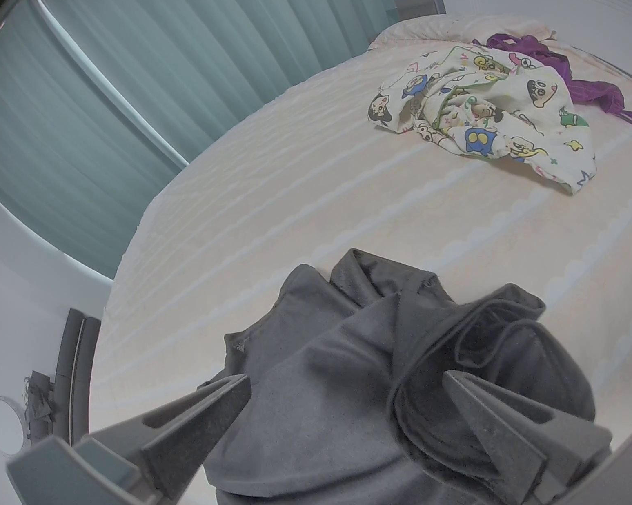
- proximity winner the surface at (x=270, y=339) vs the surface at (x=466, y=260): the surface at (x=466, y=260)
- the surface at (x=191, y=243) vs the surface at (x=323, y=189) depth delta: 136 mm
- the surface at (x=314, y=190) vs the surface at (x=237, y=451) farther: the surface at (x=314, y=190)
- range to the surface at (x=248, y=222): 344 mm
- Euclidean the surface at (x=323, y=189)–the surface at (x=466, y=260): 205 mm
